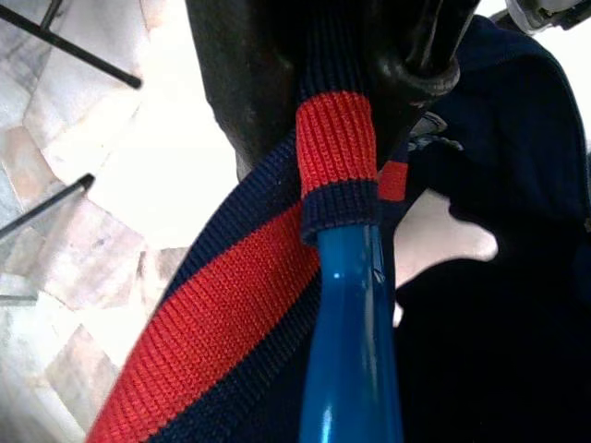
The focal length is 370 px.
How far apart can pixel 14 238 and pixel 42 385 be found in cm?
43.3

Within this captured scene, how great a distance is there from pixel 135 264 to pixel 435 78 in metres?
0.916

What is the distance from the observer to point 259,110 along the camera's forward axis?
0.219 ft

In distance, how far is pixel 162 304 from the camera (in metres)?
0.064

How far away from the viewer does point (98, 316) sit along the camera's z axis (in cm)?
94.0

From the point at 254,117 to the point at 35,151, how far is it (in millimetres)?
1042

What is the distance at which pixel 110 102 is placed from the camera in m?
0.806

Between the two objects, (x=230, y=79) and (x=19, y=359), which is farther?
(x=19, y=359)

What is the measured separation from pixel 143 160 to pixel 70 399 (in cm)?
73.2

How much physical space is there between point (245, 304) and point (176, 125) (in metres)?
0.784

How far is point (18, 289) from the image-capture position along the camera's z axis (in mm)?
997

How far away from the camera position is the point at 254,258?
63 millimetres

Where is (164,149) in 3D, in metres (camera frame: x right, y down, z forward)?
(-0.279, -0.173, 0.792)

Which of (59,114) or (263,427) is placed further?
(59,114)

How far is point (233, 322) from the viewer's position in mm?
62

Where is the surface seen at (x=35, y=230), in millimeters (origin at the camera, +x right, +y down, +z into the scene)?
(-664, 3, 938)

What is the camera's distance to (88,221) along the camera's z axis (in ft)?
2.912

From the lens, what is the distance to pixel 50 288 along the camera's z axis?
0.965 metres

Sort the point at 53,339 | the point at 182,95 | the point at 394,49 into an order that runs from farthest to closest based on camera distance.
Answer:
the point at 53,339, the point at 182,95, the point at 394,49

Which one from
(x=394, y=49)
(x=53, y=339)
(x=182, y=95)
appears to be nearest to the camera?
(x=394, y=49)

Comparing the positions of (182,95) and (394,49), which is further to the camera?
(182,95)

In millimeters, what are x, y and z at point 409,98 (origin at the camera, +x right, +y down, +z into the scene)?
(19, -22, 60)

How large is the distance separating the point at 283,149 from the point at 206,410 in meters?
0.046
